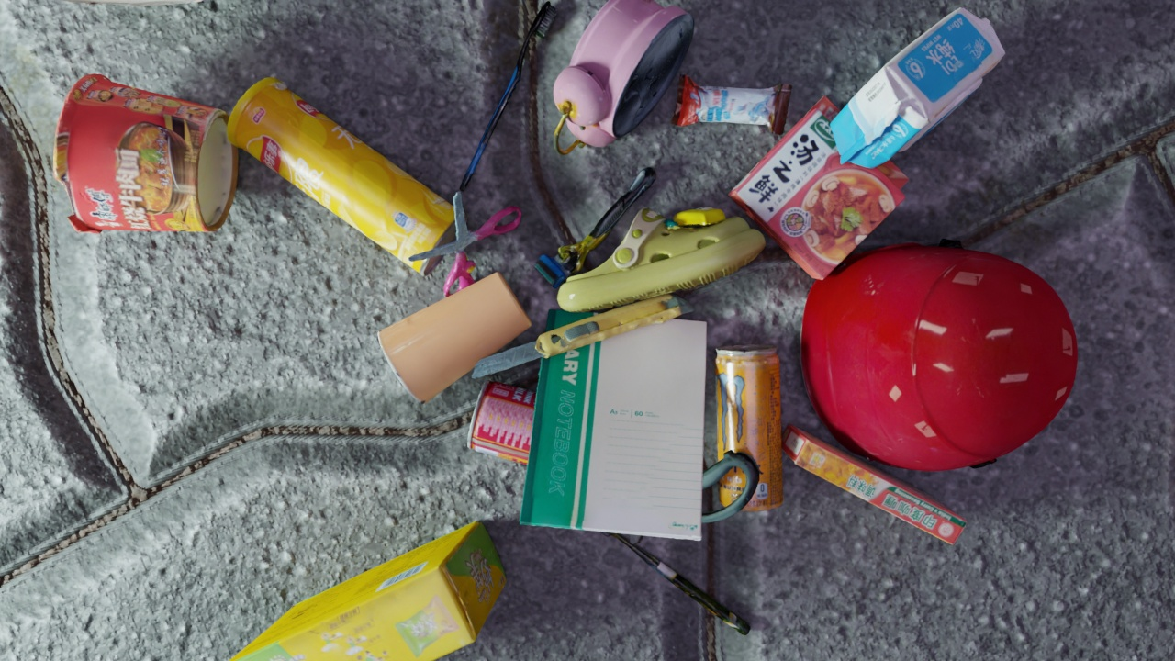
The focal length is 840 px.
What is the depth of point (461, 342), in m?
0.726
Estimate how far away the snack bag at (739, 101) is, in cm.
76.1
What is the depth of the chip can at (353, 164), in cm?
75.8
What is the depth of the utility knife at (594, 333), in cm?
76.4
